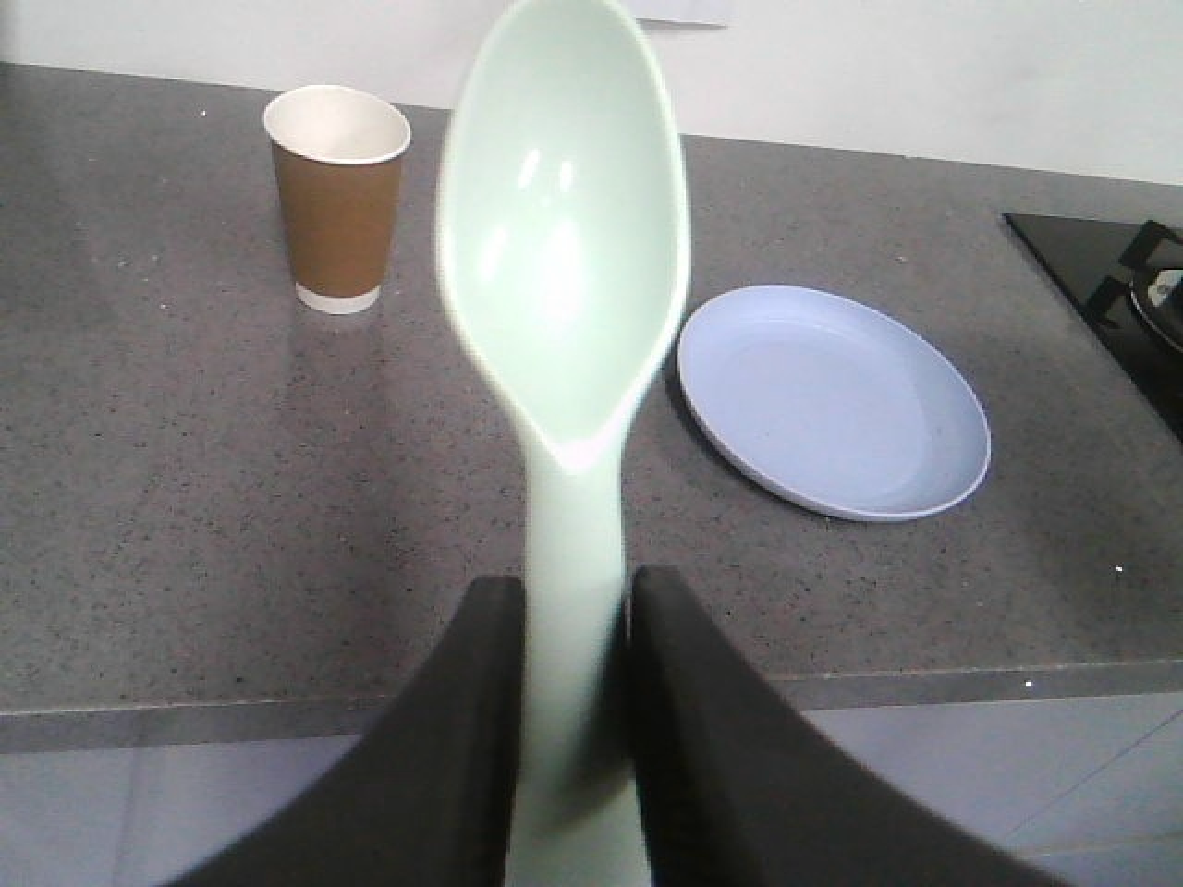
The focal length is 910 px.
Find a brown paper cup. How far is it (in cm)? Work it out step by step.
Position in the image: (339, 139)
Edges: (329, 88), (370, 304)
Size in the image = √((370 - 329)² + (304 - 88)²) = 220 px
Physical size ≈ 14.4 cm
Distance = focal length · physical size / size in the image = 910 · 14.4 / 220 = 59.6 cm
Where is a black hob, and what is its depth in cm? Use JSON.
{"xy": [1119, 268], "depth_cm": 88.4}
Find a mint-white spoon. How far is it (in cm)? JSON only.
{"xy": [561, 222], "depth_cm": 14.1}
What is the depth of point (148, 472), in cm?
51.6
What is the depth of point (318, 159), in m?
0.539
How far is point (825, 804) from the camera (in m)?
0.068
